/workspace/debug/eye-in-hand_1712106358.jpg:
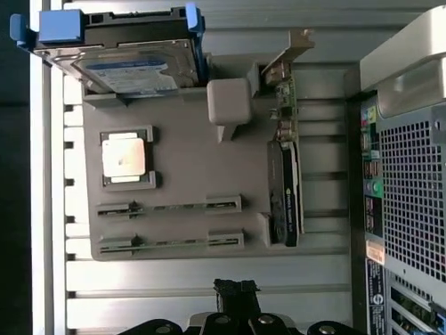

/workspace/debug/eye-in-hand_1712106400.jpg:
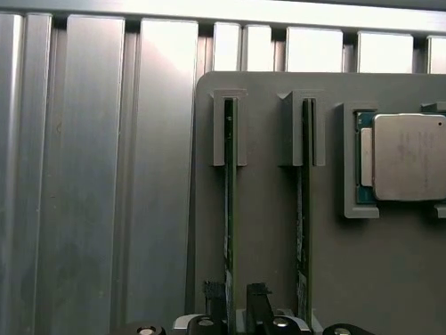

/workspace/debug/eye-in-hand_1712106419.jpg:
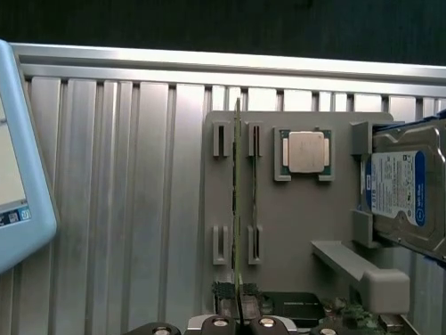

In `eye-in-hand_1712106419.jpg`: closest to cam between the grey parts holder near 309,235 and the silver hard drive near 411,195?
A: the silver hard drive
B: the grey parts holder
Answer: A
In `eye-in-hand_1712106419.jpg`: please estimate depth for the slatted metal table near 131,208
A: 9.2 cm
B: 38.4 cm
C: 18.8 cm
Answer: B
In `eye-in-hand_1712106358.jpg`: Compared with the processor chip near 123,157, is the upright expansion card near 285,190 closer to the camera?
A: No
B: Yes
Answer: B
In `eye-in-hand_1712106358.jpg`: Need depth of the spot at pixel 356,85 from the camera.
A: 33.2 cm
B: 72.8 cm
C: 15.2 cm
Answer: A
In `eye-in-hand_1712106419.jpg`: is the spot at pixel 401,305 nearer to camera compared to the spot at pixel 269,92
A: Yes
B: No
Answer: A
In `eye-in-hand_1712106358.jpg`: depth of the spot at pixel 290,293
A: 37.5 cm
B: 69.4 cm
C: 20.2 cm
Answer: A
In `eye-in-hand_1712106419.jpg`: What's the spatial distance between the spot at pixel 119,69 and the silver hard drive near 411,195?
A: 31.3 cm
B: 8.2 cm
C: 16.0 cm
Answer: A
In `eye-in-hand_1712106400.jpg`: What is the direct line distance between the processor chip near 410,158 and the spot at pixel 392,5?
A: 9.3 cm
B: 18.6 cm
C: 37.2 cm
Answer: A
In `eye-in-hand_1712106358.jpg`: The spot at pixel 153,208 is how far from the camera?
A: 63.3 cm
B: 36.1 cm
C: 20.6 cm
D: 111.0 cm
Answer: B
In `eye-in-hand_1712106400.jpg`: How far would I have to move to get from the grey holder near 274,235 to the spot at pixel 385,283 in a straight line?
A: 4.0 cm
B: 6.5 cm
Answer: B
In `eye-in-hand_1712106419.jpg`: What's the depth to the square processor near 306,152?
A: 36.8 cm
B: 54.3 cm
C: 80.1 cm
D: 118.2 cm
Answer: A
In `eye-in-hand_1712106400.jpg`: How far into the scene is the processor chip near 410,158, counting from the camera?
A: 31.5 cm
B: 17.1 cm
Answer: B
